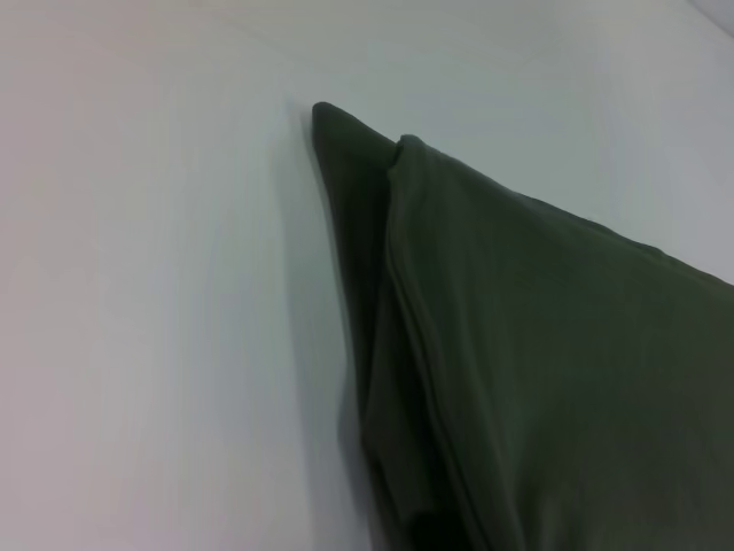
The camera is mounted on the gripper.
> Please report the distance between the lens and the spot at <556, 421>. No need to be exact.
~27 centimeters
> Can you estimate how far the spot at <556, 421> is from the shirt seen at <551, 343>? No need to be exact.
~4 centimeters
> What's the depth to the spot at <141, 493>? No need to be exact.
~17 centimeters
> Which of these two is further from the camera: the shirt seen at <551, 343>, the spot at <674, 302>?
the spot at <674, 302>
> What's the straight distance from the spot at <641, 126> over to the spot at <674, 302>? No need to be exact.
~20 centimeters
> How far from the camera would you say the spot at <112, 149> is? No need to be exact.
~22 centimeters
